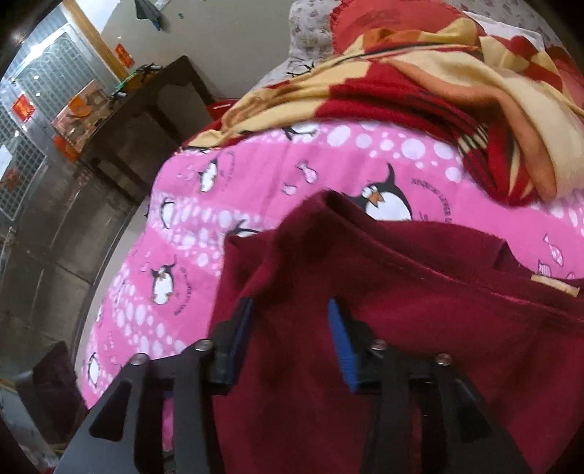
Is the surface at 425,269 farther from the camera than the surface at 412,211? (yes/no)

no

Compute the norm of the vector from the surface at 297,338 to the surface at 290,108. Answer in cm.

approx. 20.3cm

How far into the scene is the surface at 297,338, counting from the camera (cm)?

approx. 12.6cm

